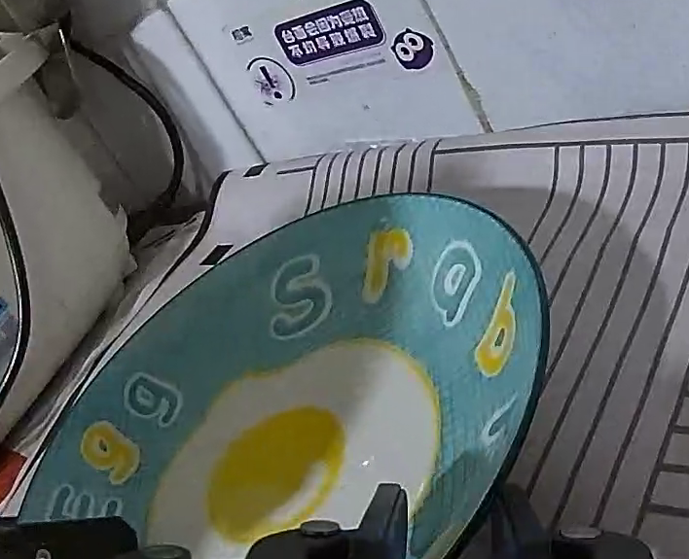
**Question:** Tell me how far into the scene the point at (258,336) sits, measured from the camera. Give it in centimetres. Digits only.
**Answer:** 26.7

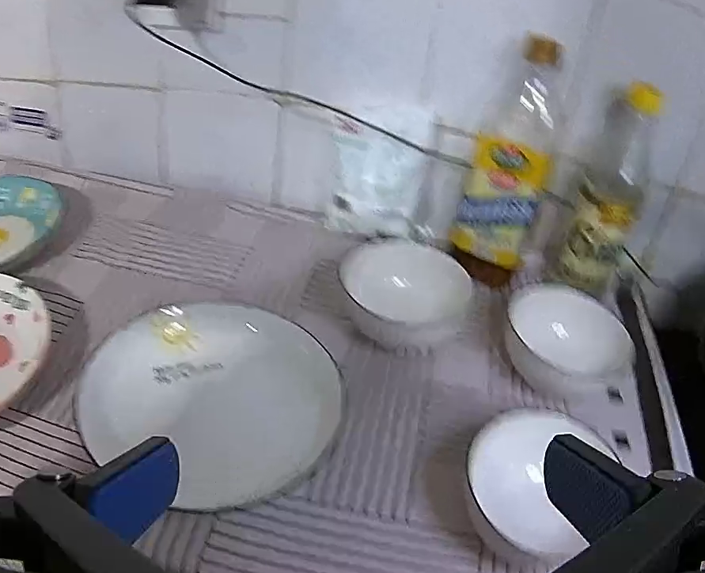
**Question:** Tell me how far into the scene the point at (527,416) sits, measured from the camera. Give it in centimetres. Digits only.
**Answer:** 39.8

